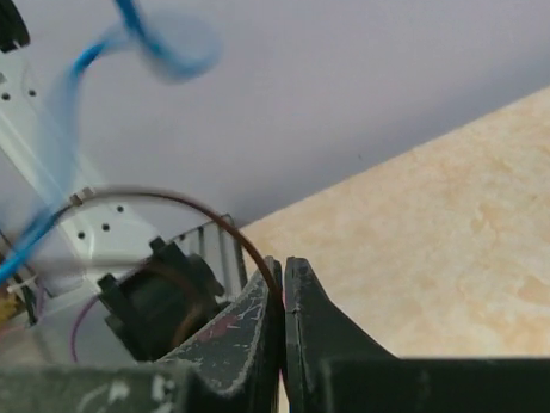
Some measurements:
How much distance lies between the surface at (x=499, y=164) and the surface at (x=456, y=86), point to point?
A) 39.9 cm
B) 18.4 cm
C) 86.6 cm
D) 187.9 cm
B)
please estimate depth for the surface at (x=545, y=240)
A) 24.0 cm
B) 6.5 cm
C) 12.5 cm
D) 46.2 cm
D)
What's the distance from my viewpoint to the surface at (x=499, y=164)?
A) 102.2 cm
B) 59.3 cm
C) 176.3 cm
D) 34.3 cm
B)
Find the real distance, not the image one, between the surface at (x=238, y=128) and the surface at (x=436, y=109).
A) 54.3 cm
B) 28.9 cm
B)
Can you tell if the surface at (x=489, y=245) is closer to the camera than the surface at (x=436, y=109)?
A) No
B) Yes
B)
